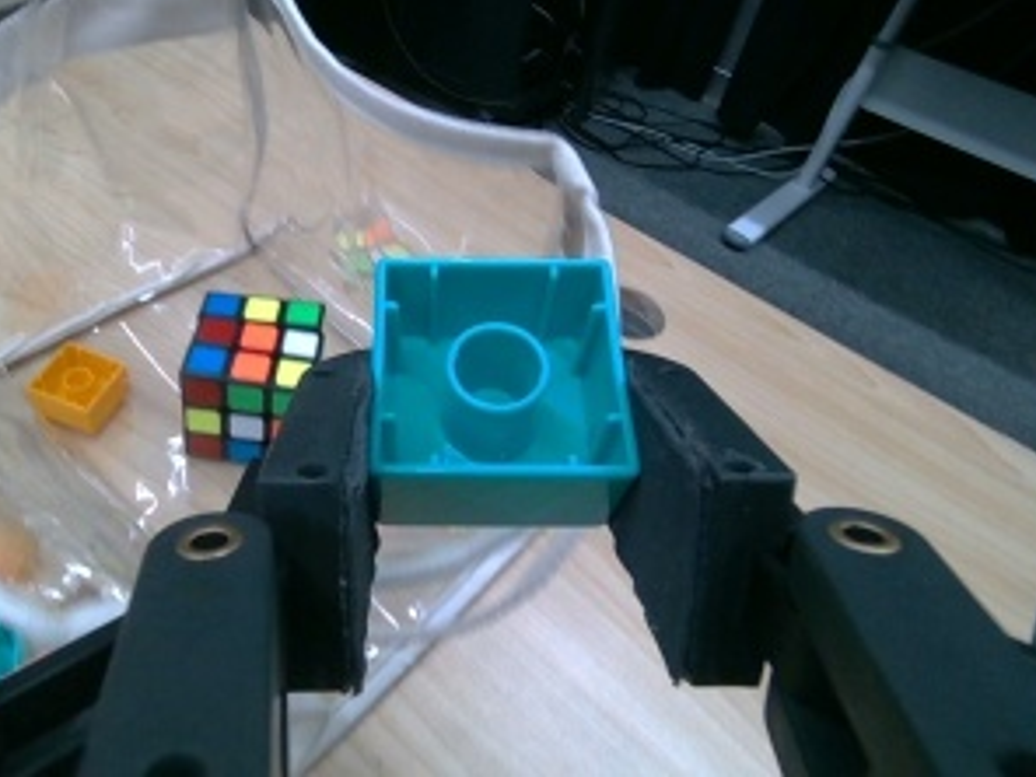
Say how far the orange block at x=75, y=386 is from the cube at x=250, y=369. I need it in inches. ~3.7 inches
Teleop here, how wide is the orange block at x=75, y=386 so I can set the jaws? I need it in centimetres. ~3.9 centimetres
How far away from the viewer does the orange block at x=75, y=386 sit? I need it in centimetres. ~34.8 centimetres
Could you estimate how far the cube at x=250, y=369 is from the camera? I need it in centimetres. ~31.9 centimetres
